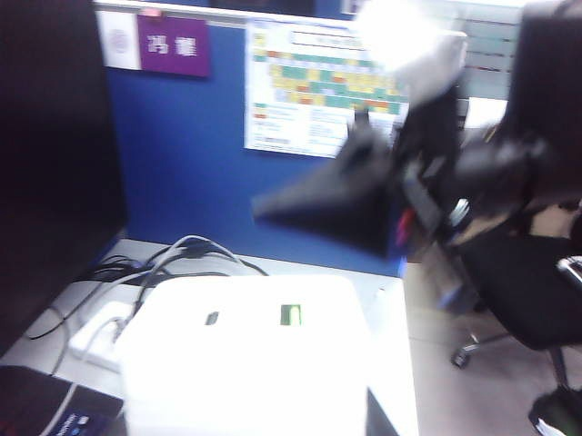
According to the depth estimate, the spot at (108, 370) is 0.54 meters from the camera.
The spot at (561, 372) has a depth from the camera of 1.48 meters.
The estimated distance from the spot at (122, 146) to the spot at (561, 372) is 1.61 meters.
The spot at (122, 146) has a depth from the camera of 0.75 meters.
